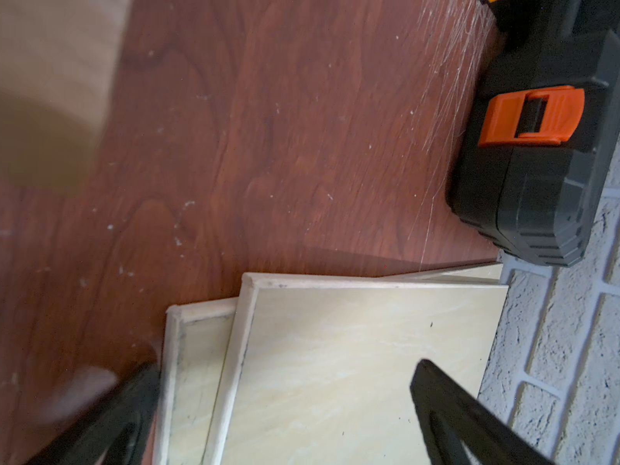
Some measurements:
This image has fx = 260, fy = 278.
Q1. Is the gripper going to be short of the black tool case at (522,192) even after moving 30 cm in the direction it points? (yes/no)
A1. No.

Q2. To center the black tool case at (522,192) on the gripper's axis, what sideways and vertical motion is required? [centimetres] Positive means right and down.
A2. [17.8, -2.2]

